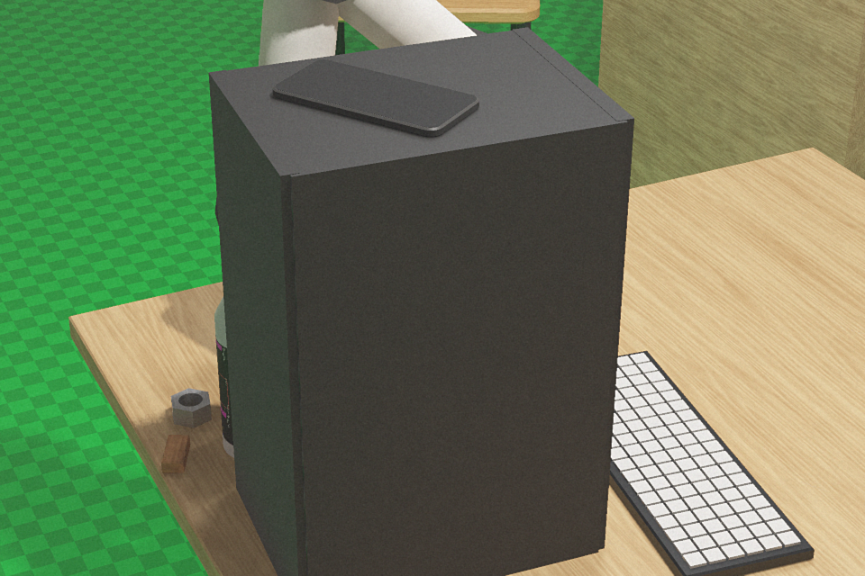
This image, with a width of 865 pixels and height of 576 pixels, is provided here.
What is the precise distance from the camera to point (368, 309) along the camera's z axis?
4.407 ft

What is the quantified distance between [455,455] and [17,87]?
2805mm

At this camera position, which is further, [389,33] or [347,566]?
[389,33]

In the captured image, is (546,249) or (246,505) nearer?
(546,249)

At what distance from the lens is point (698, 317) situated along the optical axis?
6.330ft

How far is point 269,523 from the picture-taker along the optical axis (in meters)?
1.526

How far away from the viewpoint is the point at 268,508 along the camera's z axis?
152.2 cm

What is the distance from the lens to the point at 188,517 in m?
1.609

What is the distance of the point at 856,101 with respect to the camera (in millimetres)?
2645

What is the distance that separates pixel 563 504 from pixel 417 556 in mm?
140

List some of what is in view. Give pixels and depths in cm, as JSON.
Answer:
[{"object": "keyboard", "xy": [691, 482], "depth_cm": 163.3}, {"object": "nut", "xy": [191, 408], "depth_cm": 173.1}]

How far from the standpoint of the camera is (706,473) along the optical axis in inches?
64.69

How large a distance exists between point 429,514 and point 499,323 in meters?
0.190

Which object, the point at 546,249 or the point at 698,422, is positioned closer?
the point at 546,249

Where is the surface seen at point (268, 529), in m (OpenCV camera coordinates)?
(-0.147, 0.218, 1.535)

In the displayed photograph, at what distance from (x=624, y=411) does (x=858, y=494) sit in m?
0.244

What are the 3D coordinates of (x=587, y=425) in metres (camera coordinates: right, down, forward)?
(0.135, 0.120, 1.486)

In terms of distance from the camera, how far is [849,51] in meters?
2.624
